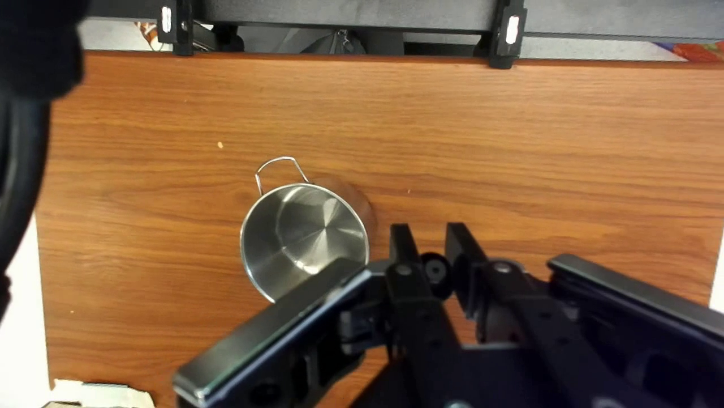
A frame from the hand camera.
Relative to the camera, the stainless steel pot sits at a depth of thirty-seven centimetres.
